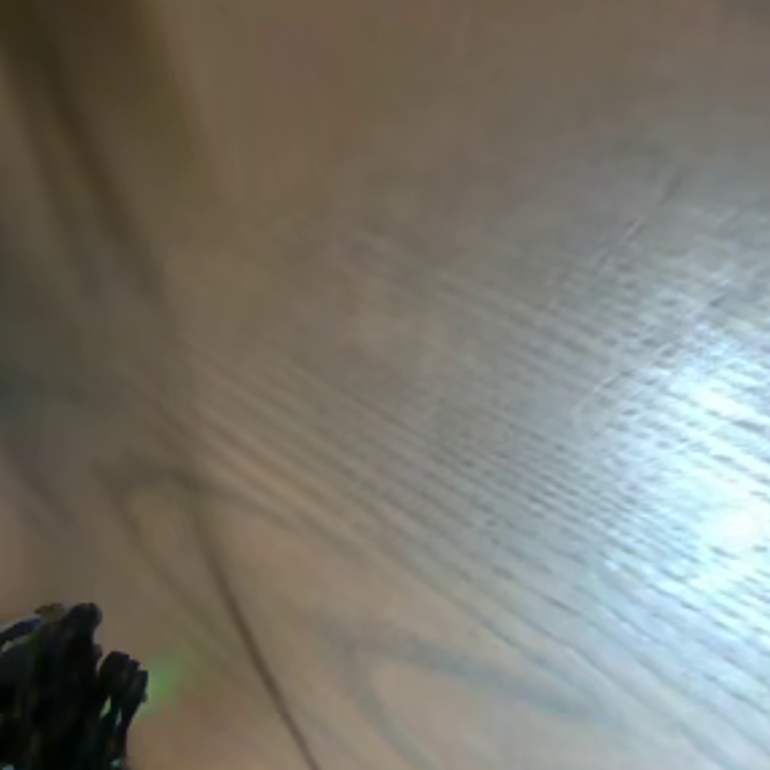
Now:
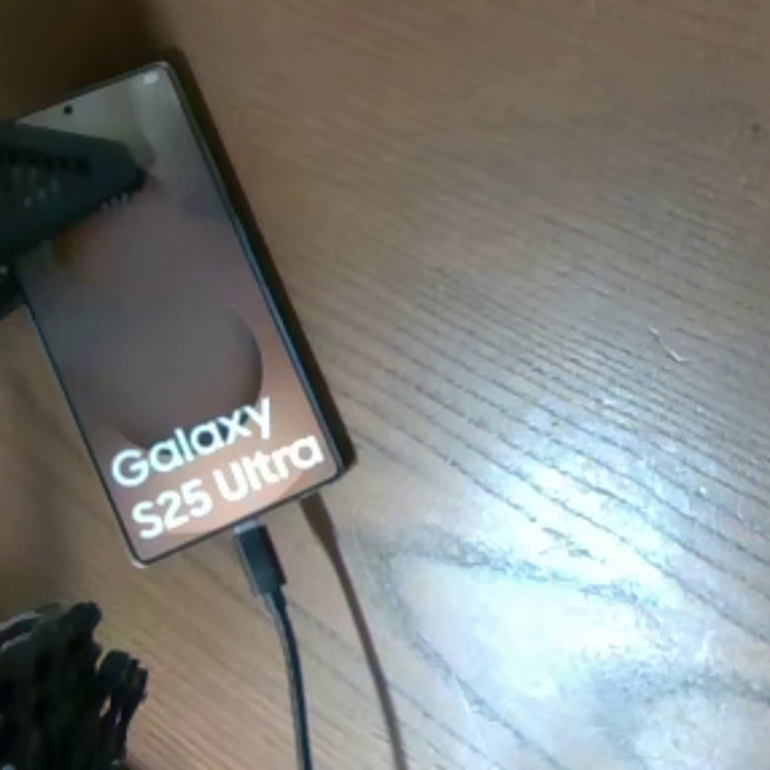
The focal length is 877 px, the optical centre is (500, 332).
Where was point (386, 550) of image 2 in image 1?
[346, 642]
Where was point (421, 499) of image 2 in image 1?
[372, 591]
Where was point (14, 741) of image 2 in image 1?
on the gripper
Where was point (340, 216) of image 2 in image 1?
[249, 287]
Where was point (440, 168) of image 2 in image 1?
[336, 232]
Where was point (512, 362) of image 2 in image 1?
[440, 453]
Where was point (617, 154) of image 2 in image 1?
[520, 211]
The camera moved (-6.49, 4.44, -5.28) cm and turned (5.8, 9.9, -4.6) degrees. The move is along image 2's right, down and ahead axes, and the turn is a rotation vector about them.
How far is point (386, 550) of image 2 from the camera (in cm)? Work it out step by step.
Same point in image 1: (346, 642)
Lens distortion: small
With the camera's turn undone = (346, 642) rotated by (-5.8, -9.9, 4.6) degrees = (142, 744)
Shift in x = 142 - 386 = -244 px
Pixels from centre = 142 - 500 = -358 px
Depth = (focal length · move right - pixels from centre · move ahead) / shift = (877 · (-6.49) - (-358) · (-5.28)) / (-244) = (-5691.73 - 1890.24) / (-244) = -7581.97 / (-244) = 31.1 cm
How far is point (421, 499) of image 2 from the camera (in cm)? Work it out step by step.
Same point in image 1: (372, 591)
Lens distortion: small
With the camera's turn undone = (372, 591) rotated by (-5.8, -9.9, 4.6) degrees = (177, 687)
Shift in x = 177 - 421 = -244 px
Pixels from centre = 177 - 500 = -323 px
Depth = (focal length · move right - pixels from centre · move ahead) / shift = (877 · (-6.49) - (-323) · (-5.28)) / (-244) = (-5691.73 - 1705.44) / (-244) = -7397.17 / (-244) = 30.3 cm
